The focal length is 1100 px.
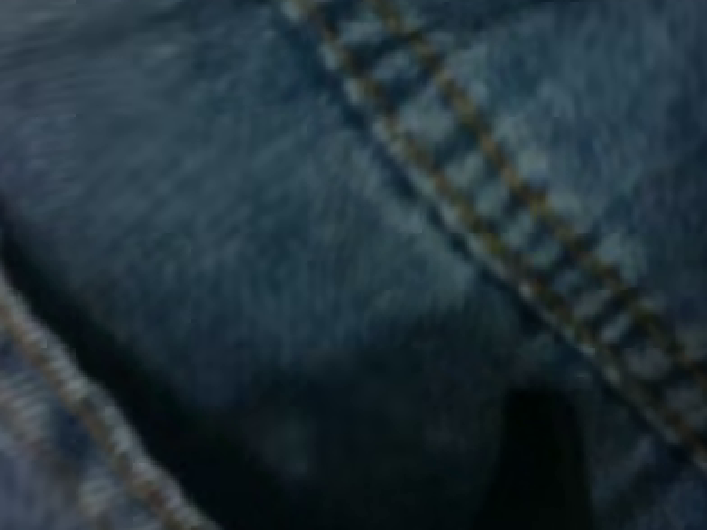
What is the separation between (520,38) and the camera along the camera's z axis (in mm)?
123

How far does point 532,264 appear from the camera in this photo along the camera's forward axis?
0.124 m

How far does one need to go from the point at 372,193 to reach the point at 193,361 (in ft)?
0.091

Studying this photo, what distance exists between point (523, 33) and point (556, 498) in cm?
5.3

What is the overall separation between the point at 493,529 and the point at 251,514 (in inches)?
1.56

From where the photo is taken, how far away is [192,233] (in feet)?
0.417

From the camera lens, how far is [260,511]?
128 millimetres

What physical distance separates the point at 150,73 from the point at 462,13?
0.118ft

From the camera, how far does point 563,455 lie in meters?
0.108

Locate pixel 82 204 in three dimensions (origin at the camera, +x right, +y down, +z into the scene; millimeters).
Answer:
(-31, -7, 128)

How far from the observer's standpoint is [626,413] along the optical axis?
0.124 metres

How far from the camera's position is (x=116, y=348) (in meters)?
0.129

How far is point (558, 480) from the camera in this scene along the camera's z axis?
0.104 meters

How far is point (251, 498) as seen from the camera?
0.128 m

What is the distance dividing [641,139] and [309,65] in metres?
0.038

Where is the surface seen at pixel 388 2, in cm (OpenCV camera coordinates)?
(0.4, -3.0, 12.3)

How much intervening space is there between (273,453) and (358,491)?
0.011 m

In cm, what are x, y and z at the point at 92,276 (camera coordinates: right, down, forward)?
(-2.9, 0.1, 12.9)
